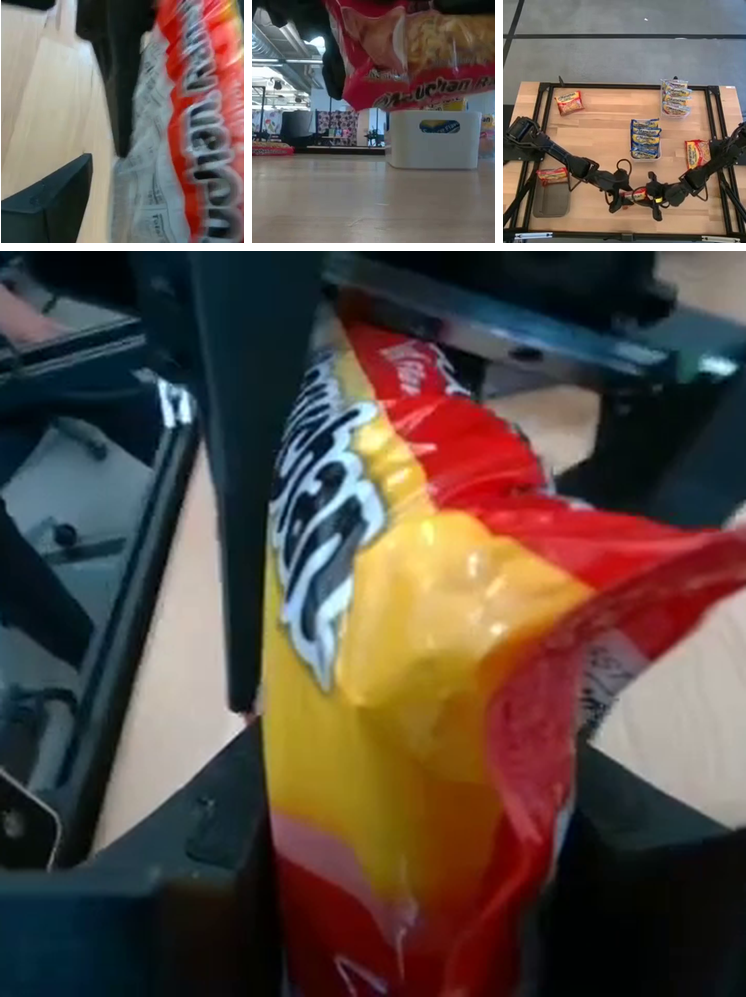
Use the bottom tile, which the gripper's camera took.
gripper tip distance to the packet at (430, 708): 2.2in.
